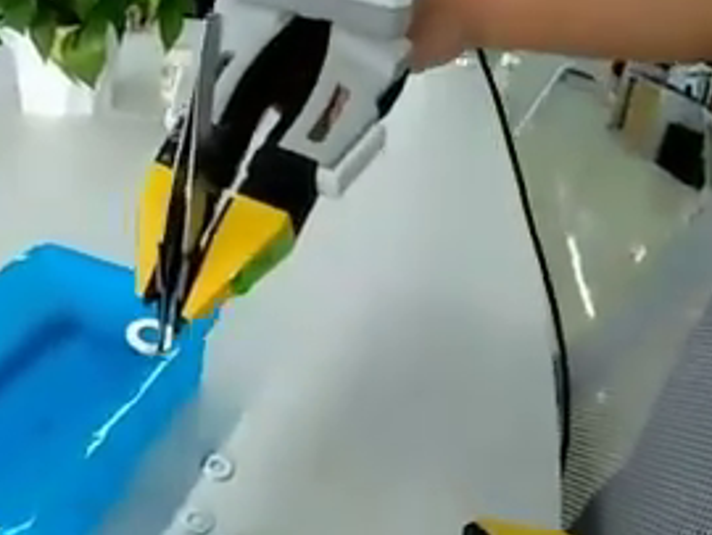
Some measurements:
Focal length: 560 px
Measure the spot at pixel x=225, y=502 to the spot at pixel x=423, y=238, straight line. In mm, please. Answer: 337
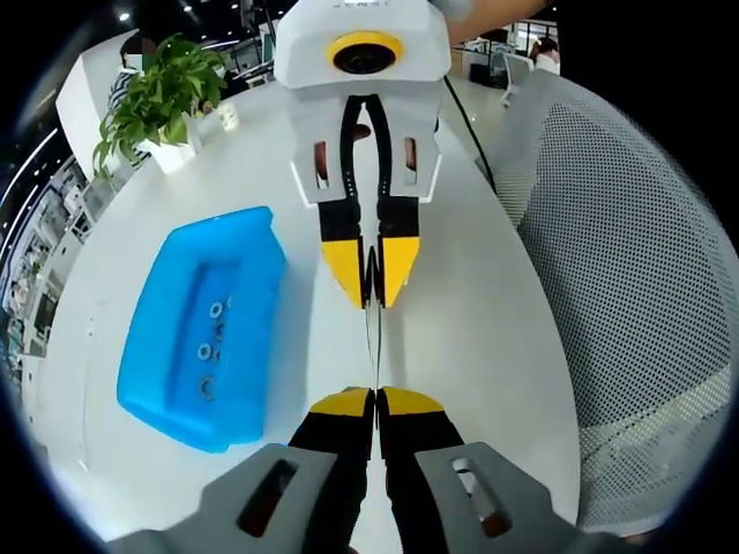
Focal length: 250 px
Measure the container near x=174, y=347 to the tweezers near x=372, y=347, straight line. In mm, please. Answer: 175
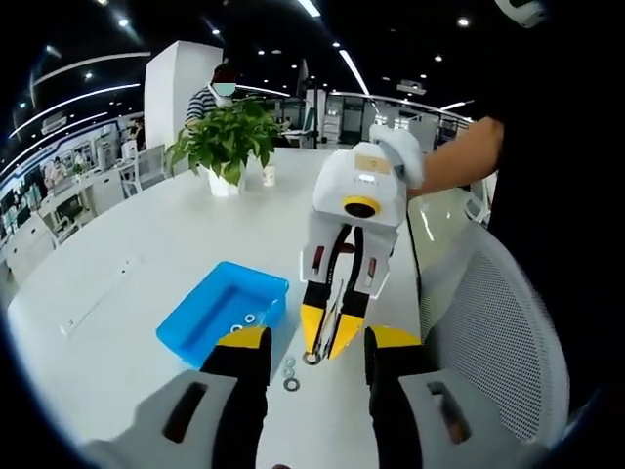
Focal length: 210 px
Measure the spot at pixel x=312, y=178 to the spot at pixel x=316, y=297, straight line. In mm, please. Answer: 790
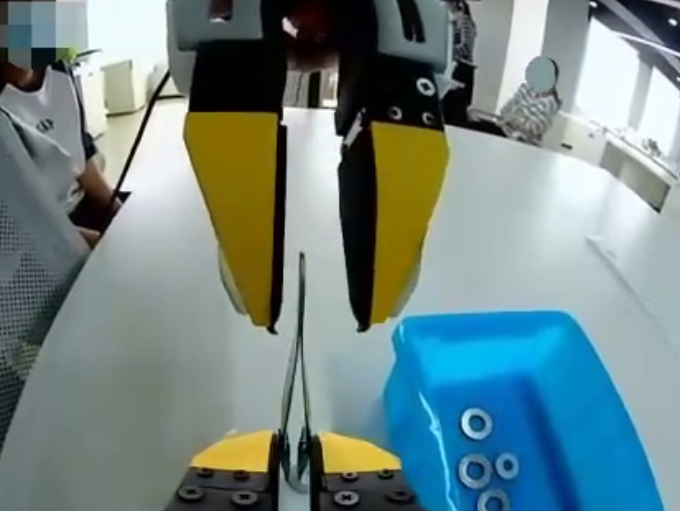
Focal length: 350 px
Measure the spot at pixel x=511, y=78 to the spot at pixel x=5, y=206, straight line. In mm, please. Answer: 4696
